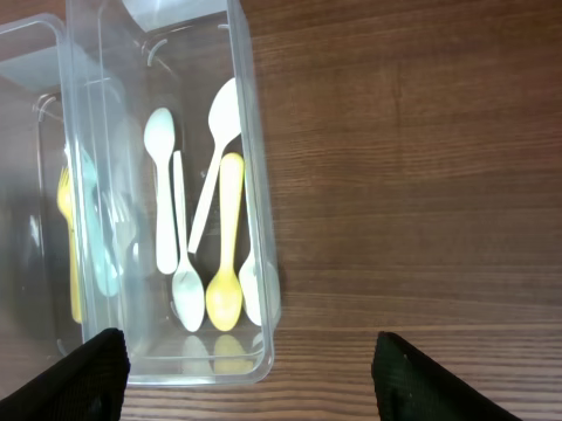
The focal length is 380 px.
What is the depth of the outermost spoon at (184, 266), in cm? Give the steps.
True size: about 16.2 cm
Opposite edges: (173, 161), (192, 332)
Apparent size = sqrt((192 - 173)^2 + (332 - 161)^2) = 172 px
Depth = focal length * true size / apparent size = 380 * 16.2 / 172 = 35.8 cm
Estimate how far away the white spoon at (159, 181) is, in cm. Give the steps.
True size: about 15.9 cm
Opposite edges: (158, 109), (162, 273)
Apparent size = sqrt((162 - 158)^2 + (273 - 109)^2) = 164 px
Depth = focal length * true size / apparent size = 380 * 15.9 / 164 = 36.8 cm
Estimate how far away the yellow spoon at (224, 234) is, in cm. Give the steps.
True size: about 15.8 cm
Opposite edges: (223, 330), (226, 155)
Apparent size = sqrt((226 - 223)^2 + (330 - 155)^2) = 175 px
Depth = focal length * true size / apparent size = 380 * 15.8 / 175 = 34.3 cm
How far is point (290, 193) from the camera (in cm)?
34.4
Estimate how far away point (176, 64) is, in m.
0.376
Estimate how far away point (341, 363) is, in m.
0.326
